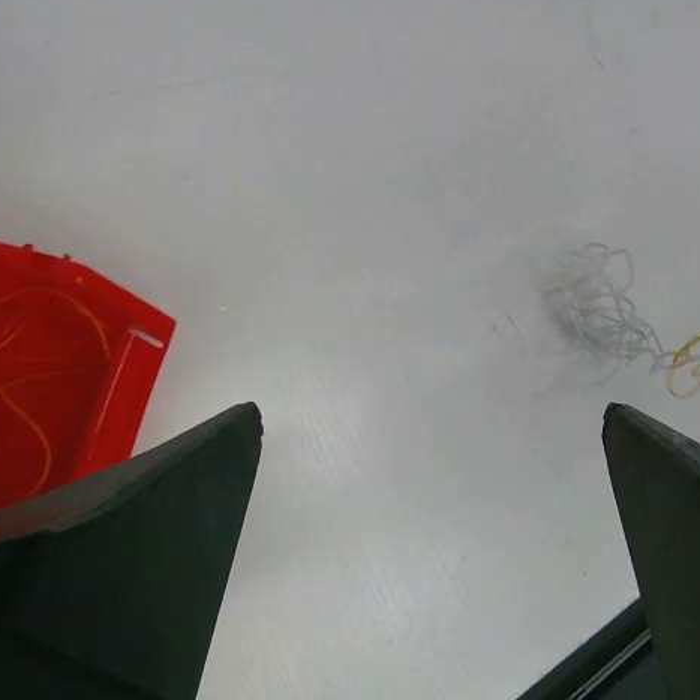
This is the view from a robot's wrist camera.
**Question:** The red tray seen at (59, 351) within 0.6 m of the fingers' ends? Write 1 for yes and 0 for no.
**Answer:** 1

